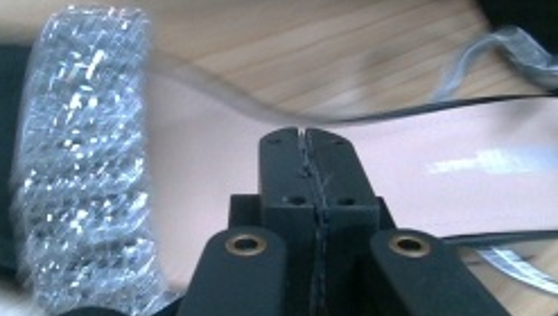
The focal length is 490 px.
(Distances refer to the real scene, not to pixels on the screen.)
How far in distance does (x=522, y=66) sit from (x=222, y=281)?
0.777 feet

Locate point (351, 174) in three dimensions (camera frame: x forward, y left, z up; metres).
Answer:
(0.098, -0.014, -0.003)

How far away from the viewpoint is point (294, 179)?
0.315ft

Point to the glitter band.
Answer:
[82, 154]

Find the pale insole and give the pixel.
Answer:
(511, 168)

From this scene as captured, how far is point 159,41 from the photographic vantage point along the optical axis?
0.631 feet

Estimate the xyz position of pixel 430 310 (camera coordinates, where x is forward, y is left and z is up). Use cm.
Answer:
(6.3, -2.0, -2.0)

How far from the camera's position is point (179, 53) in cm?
19.4

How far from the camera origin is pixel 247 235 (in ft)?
0.265

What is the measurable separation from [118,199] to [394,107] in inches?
5.34

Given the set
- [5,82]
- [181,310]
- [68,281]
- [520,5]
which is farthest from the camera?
[520,5]

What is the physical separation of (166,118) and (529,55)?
0.605 ft

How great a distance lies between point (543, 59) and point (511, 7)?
0.032 m

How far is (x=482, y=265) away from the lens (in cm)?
20.0

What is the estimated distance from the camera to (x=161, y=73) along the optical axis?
0.181m

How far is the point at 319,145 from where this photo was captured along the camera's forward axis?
116 mm

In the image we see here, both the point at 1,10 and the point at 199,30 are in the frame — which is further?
the point at 199,30

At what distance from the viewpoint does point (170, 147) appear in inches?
6.61

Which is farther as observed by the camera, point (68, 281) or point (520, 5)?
point (520, 5)
